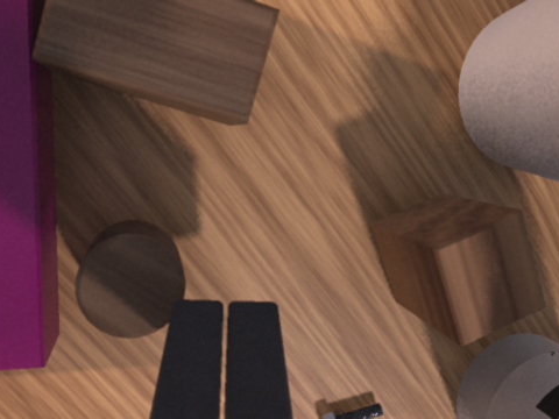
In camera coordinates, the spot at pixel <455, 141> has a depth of 0.161 metres.
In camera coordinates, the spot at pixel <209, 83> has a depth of 0.113 metres.
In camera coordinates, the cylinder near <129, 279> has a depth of 0.121 metres.
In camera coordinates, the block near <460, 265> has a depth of 0.126 metres.
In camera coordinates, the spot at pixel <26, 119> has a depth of 0.111 metres.
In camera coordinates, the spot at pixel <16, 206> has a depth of 0.113 metres.
